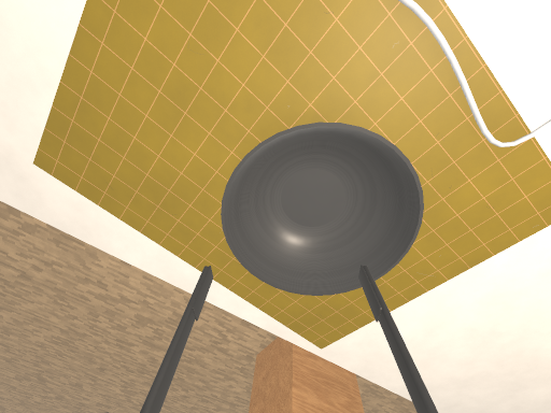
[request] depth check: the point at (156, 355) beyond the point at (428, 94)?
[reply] yes
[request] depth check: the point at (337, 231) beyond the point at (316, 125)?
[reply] yes
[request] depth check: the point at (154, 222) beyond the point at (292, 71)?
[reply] yes
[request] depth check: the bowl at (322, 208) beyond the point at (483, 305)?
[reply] no
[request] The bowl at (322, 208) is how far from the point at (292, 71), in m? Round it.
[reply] 0.15 m
